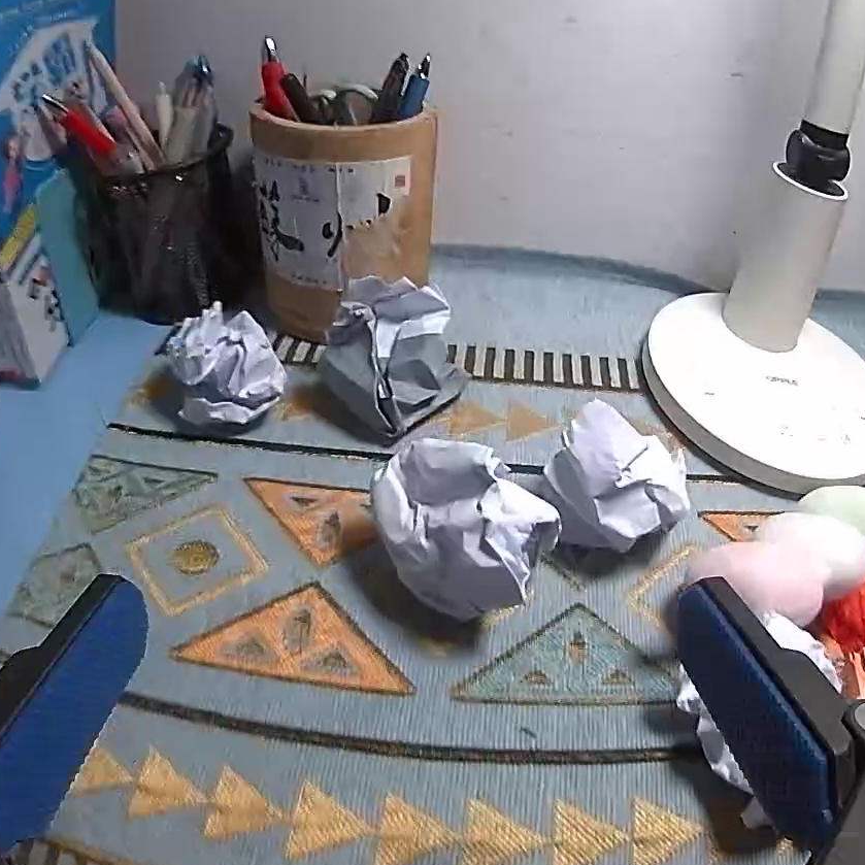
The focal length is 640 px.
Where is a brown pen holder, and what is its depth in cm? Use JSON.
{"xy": [347, 200], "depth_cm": 28.1}
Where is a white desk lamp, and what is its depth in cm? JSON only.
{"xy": [742, 372], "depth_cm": 29.9}
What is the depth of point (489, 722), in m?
0.186
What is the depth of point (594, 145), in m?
0.338
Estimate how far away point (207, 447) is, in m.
0.277
